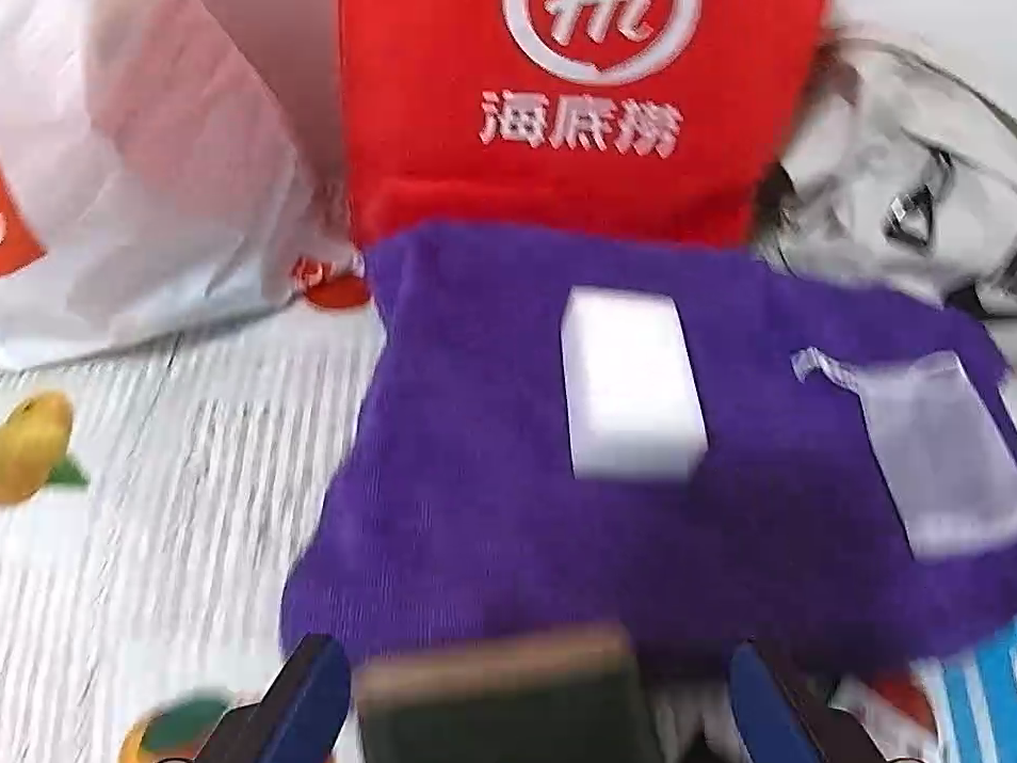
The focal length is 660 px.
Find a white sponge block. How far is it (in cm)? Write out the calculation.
Position in the image: (632, 400)
Edges: (565, 389), (694, 378)
Span in pixels = √((694 - 565)² + (389 - 378)²) = 129 px
Actual span ≈ 5.5 cm
Distance = focal length × actual span / span in pixels = 660 × 5.5 / 129 = 28.1 cm
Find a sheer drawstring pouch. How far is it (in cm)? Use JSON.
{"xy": [947, 459], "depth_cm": 29.5}
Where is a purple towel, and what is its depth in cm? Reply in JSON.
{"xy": [510, 523], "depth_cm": 23.5}
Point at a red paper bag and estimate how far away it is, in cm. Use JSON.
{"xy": [584, 21], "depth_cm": 23.6}
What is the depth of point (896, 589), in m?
0.261
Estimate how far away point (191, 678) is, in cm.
20.6
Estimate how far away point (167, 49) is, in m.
0.176
